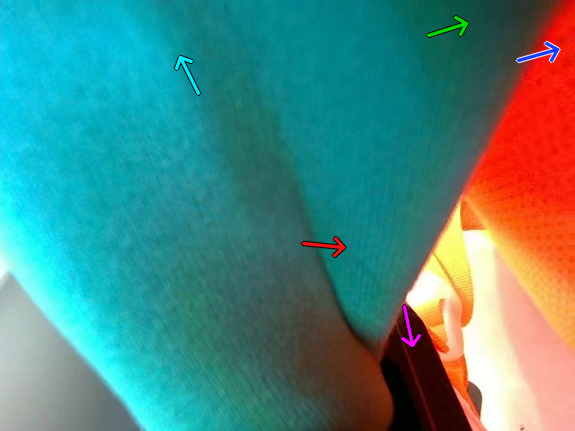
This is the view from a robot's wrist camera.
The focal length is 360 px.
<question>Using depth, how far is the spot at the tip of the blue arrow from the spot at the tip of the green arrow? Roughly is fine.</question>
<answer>3cm</answer>
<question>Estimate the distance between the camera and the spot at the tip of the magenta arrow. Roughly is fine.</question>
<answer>7cm</answer>
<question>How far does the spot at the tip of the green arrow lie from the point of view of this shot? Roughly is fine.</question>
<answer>5cm</answer>
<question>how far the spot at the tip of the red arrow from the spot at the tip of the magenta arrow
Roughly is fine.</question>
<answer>3cm</answer>
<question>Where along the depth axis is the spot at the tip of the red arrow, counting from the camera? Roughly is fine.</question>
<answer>6cm</answer>
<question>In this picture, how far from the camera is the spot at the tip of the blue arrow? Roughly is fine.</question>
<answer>7cm</answer>
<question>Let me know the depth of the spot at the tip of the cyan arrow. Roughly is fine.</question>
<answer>5cm</answer>
